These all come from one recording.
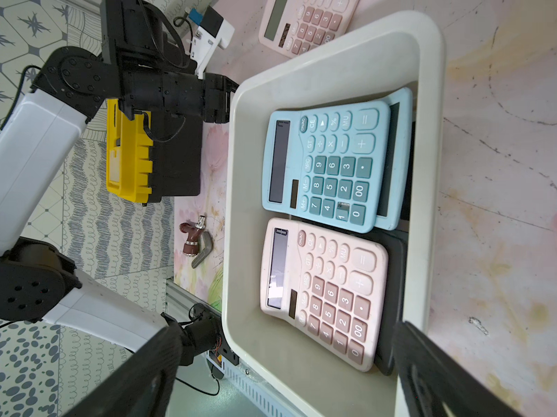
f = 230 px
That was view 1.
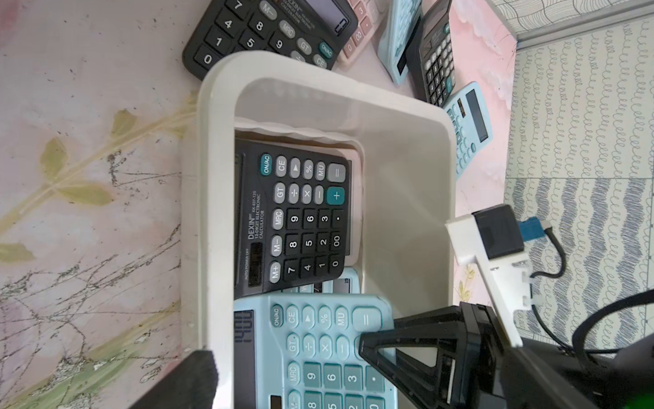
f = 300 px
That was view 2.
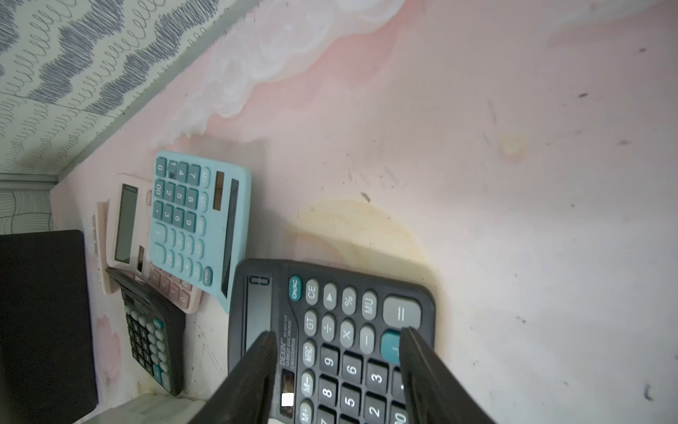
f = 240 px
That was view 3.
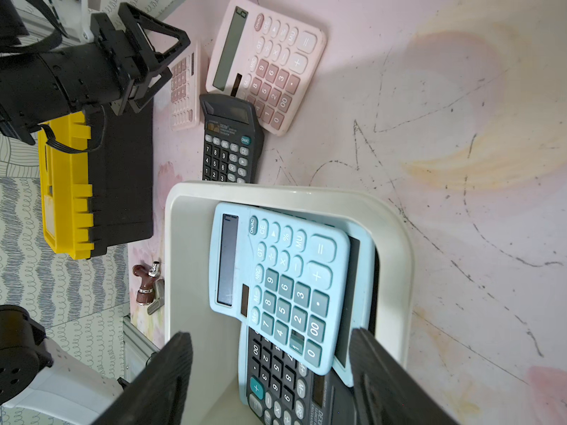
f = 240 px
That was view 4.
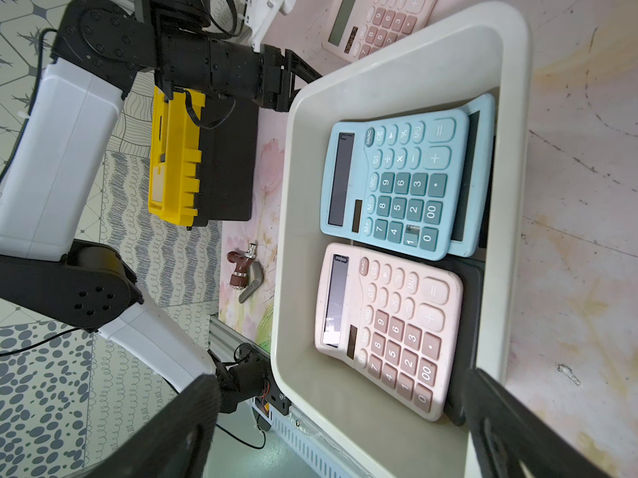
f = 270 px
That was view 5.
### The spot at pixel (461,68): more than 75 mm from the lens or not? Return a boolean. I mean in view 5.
true

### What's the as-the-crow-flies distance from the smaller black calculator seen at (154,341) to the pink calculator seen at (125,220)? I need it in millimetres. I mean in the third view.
143 mm

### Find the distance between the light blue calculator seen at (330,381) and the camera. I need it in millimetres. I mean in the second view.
248 mm

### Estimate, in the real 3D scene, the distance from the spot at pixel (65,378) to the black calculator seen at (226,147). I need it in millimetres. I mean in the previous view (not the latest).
377 mm

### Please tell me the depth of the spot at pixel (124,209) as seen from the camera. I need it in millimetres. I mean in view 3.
290 mm

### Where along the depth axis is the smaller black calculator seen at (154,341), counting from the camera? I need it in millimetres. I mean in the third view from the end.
291 mm

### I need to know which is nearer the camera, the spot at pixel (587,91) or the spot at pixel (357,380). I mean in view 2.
the spot at pixel (357,380)

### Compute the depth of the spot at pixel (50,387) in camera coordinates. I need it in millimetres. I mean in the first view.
606 mm

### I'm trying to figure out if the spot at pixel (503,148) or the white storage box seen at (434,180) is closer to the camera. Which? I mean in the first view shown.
the white storage box seen at (434,180)

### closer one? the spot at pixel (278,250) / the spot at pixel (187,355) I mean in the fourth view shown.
the spot at pixel (187,355)

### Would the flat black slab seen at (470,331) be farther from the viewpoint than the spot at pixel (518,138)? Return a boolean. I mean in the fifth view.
true

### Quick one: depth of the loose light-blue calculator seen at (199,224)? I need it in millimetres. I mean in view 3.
221 mm

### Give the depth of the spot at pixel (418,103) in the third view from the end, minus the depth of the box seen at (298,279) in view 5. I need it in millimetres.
-146 mm

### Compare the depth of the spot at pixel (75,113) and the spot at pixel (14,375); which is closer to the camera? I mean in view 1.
the spot at pixel (75,113)

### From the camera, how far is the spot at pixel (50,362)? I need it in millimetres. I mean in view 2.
228 mm

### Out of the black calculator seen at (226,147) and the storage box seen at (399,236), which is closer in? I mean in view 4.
the storage box

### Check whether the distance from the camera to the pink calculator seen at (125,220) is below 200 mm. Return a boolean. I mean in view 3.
false

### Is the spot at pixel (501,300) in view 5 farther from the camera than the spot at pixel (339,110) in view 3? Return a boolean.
false

